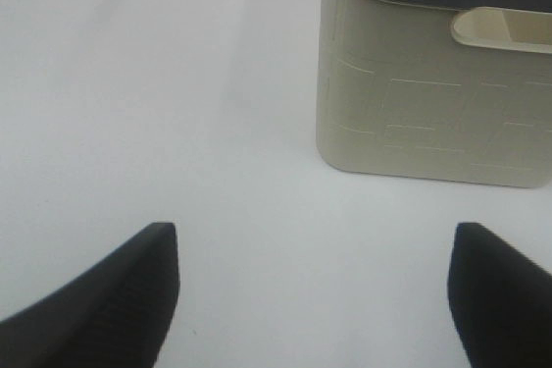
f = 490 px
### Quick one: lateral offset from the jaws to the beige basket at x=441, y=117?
9.4cm to the right

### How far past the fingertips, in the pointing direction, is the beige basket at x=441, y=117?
22.2cm

